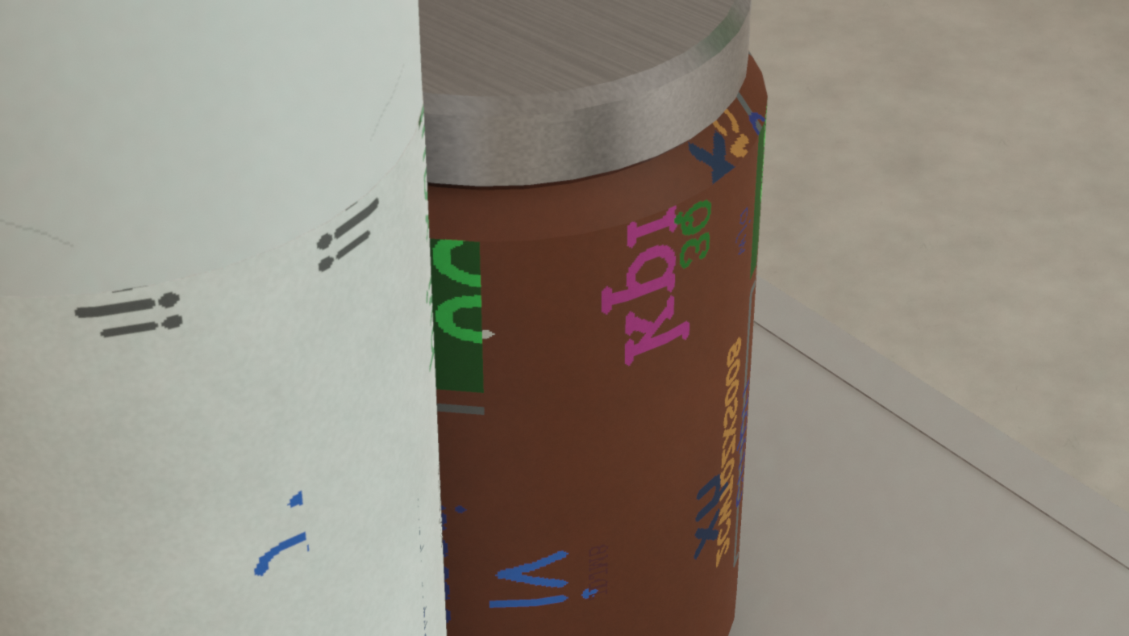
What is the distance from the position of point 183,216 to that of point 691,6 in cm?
11.7

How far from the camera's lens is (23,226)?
218mm

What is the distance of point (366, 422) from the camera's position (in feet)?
0.835

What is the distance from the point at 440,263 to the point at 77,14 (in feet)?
0.355

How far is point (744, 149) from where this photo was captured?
324 millimetres

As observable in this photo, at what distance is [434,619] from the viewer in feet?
0.955

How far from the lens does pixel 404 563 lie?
0.900 ft

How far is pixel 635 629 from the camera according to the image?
357 millimetres

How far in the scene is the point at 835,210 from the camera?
1578mm

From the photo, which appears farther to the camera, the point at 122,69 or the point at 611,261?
the point at 611,261

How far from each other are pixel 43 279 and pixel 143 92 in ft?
0.077

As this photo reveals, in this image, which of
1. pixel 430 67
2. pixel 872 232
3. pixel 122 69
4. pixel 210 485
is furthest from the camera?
pixel 872 232

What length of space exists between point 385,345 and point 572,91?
0.061 m

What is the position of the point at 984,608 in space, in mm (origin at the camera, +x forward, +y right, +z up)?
(403, 76, -53)

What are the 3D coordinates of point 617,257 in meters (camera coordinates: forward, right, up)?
(0.312, 0.007, 0.009)

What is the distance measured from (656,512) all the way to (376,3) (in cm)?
13.6

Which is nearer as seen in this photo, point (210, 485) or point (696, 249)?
point (210, 485)

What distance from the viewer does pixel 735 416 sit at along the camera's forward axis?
1.163ft

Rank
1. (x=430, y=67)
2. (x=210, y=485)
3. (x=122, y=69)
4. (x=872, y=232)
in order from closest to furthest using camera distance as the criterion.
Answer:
(x=122, y=69) < (x=210, y=485) < (x=430, y=67) < (x=872, y=232)

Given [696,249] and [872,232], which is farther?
[872,232]

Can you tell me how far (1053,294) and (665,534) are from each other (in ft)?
3.897

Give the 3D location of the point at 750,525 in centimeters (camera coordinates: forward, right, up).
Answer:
(42.1, 3.5, -3.9)

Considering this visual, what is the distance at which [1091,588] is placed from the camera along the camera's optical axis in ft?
1.335
